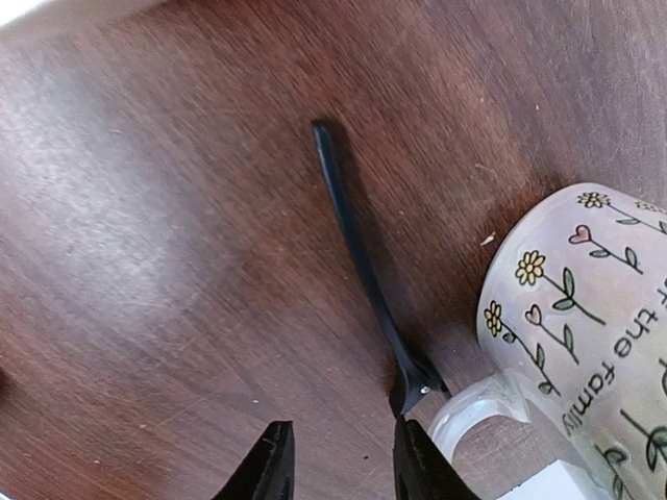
Point (502, 150) has a depth from the camera of 104 mm.
The distance between the lens and point (469, 353) is 138 mm.
By my estimate, point (134, 395) is 118 mm from the camera.
The estimated depth of point (632, 278) from the camera is 67 mm.
From the lens, point (245, 353) is about 118 mm away.
From where the picture was taken, point (363, 286) is about 114 mm away.
